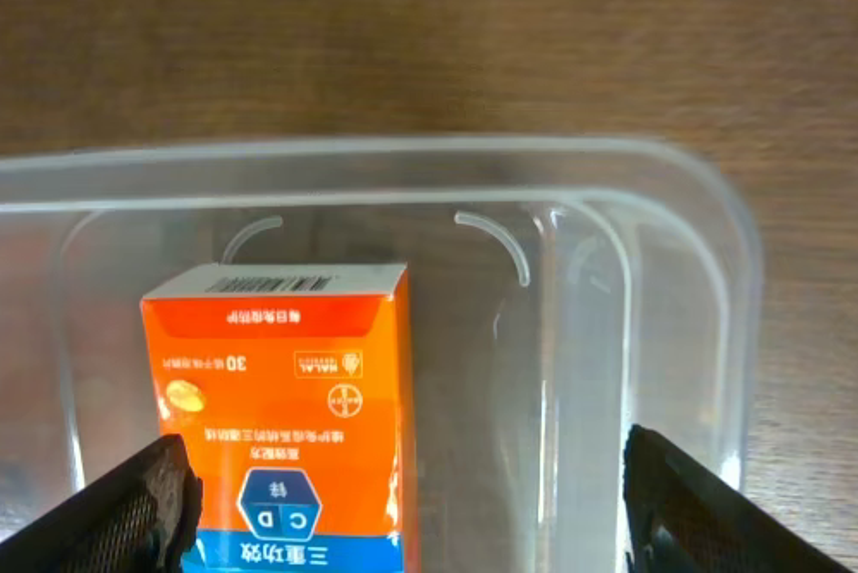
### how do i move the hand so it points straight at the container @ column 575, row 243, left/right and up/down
5.9 cm right, 0.4 cm up

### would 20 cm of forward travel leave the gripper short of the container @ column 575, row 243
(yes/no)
No

